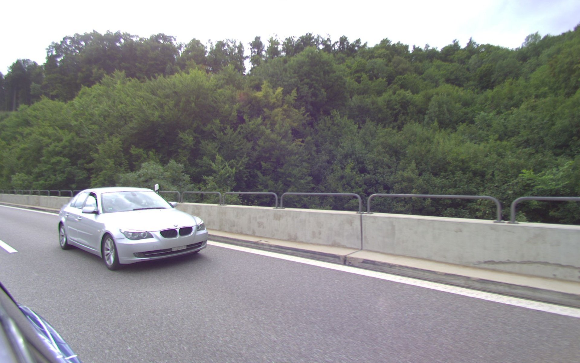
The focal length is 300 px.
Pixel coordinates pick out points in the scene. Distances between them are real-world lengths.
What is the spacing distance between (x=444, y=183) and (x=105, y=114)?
123 feet

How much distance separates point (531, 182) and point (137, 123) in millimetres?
35729

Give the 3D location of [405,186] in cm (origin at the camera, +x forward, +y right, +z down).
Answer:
(2702, 1079, 49)

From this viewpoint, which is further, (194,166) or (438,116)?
(438,116)

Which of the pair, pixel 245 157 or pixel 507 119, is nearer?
pixel 245 157

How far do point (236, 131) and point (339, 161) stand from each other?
12452 millimetres

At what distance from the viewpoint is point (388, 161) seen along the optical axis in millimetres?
33011

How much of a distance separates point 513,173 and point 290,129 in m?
20.9

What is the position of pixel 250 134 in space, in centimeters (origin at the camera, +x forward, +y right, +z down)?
(3143, -361, -462)

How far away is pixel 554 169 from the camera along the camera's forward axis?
24.9 m

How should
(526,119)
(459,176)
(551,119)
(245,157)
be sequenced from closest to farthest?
1. (245,157)
2. (459,176)
3. (526,119)
4. (551,119)

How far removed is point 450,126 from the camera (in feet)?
165

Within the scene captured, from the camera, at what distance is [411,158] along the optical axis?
31179mm

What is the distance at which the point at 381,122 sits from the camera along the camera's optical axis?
181 feet

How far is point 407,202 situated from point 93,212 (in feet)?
89.9

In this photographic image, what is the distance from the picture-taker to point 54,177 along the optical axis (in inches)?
1173

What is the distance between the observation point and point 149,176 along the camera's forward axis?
20.4 metres

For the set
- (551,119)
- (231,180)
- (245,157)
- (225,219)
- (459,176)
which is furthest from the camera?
(551,119)

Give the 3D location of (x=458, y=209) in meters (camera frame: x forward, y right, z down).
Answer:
(25.46, 14.63, 2.35)

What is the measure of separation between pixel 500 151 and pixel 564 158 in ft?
20.6

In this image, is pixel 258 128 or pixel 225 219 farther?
pixel 258 128

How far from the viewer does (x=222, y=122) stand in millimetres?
32851

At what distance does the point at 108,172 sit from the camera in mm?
23690
